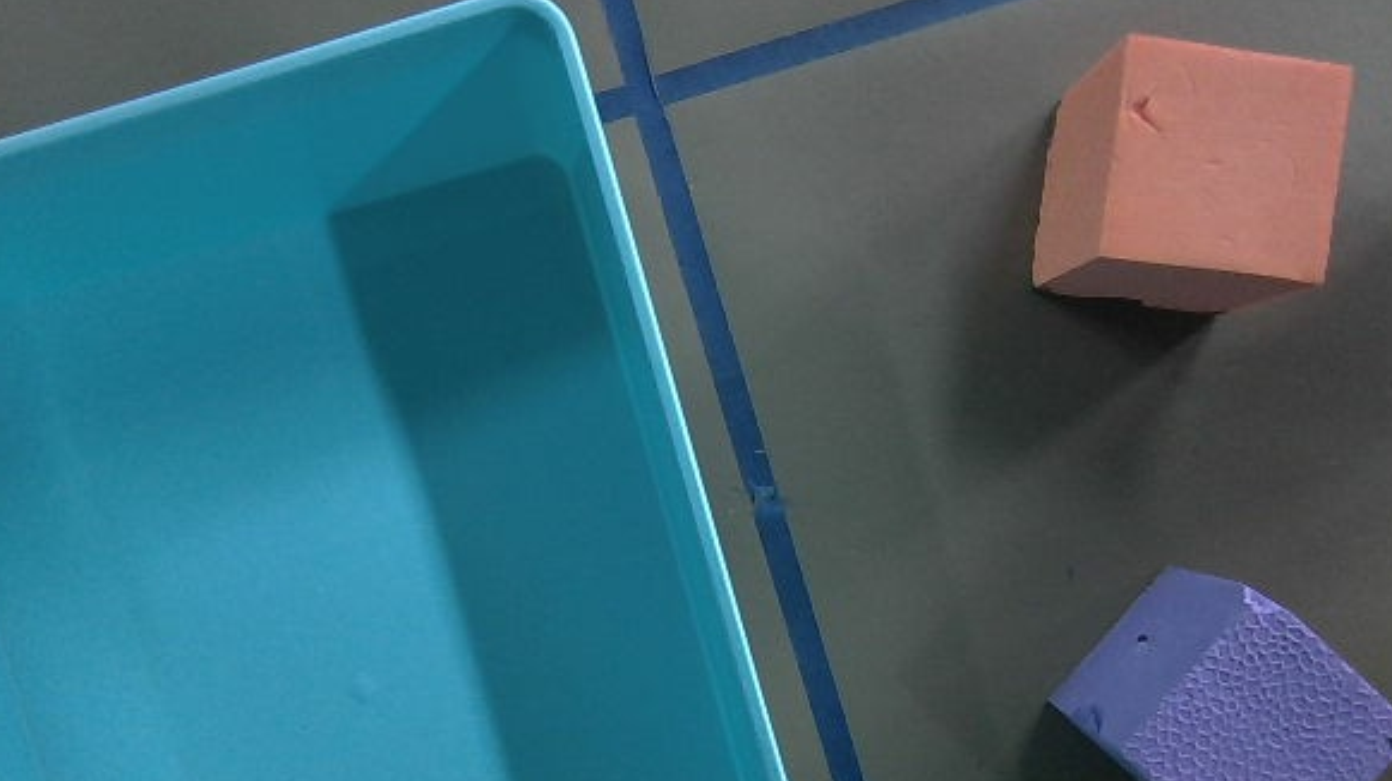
How wide is the orange cube, so I know how far to open the claw? In centimetres, please. Answer in JSON.
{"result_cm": 8.2}
Report the depth value at the orange cube. In centimetres, please. Answer in JSON.
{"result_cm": 30.4}
